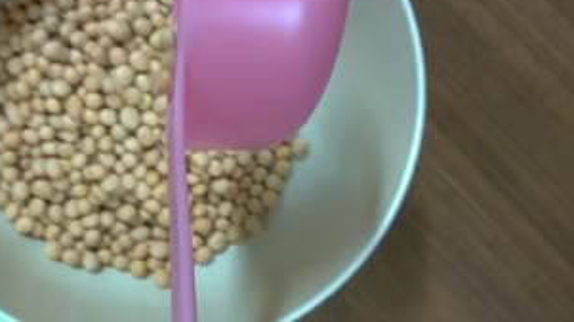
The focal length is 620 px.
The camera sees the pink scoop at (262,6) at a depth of 10.7 centimeters.
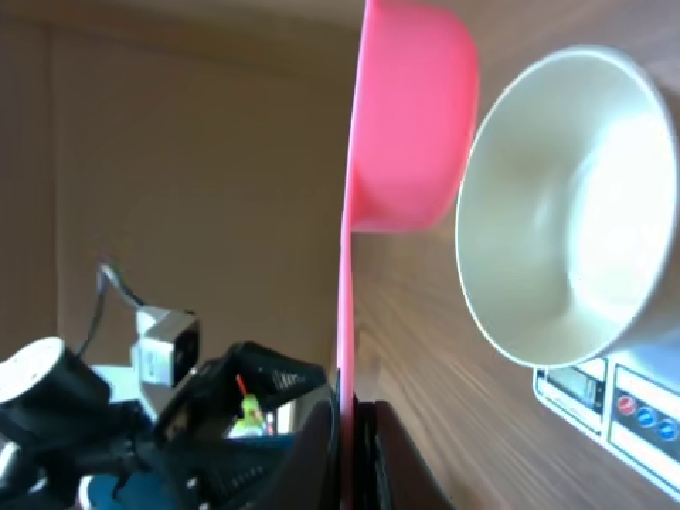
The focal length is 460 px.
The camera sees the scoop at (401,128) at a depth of 11.2 centimeters.
